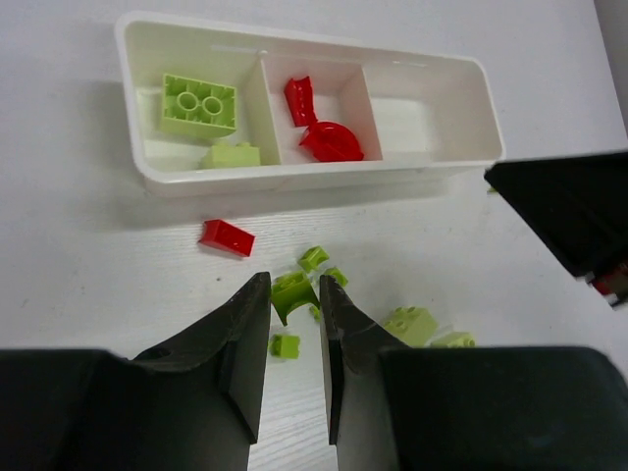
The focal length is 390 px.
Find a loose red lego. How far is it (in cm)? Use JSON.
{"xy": [227, 235], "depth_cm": 25.6}
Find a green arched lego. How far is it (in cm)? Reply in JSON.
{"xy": [289, 296], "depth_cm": 14.9}
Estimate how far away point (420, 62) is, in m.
0.317
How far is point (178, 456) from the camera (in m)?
0.058
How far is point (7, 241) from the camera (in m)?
0.214
